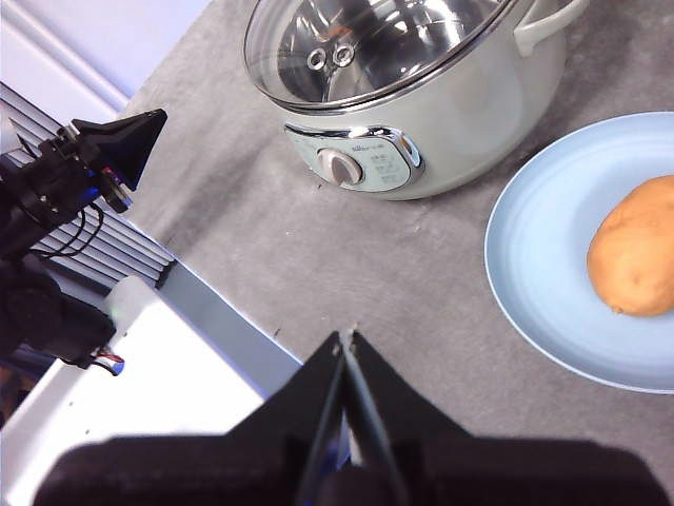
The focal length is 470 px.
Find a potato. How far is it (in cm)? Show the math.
Position in the image: (634, 263)
Edge pixels: (630, 192), (630, 314)
Apparent size = 314 - 192 = 122 px
Actual size ≈ 7.6 cm
Depth = focal length × actual size / apparent size = 470 × 7.6 / 122 = 29.3 cm
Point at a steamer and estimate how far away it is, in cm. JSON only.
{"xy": [421, 117], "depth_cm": 32.8}
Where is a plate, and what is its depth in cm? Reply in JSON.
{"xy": [537, 274], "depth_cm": 34.9}
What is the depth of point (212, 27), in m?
0.776
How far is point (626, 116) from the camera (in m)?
0.351
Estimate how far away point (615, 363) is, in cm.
30.0
